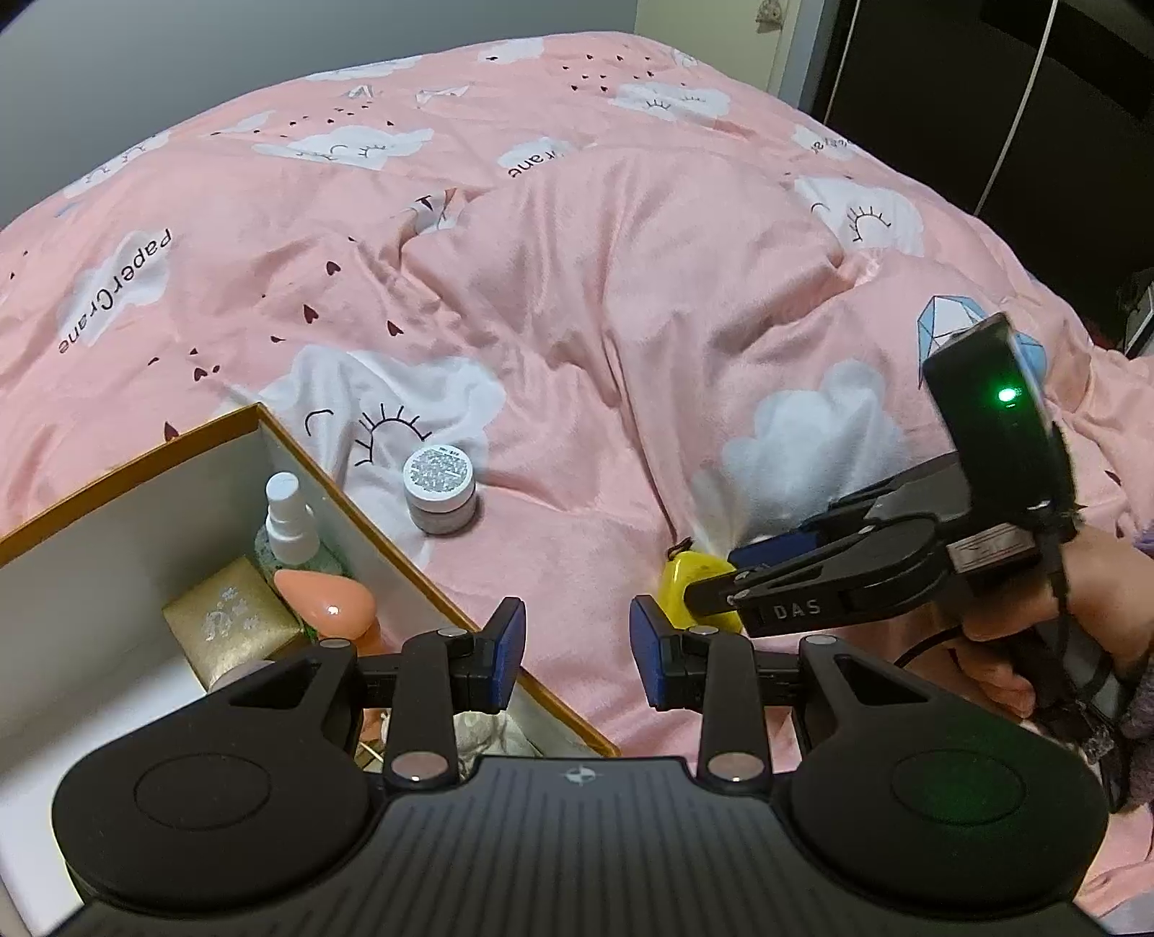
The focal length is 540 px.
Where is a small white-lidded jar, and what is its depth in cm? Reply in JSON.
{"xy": [438, 473], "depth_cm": 28.7}
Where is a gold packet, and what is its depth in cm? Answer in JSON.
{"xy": [230, 619], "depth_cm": 20.9}
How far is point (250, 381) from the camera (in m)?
0.29
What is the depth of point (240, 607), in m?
0.21
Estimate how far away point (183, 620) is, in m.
0.20
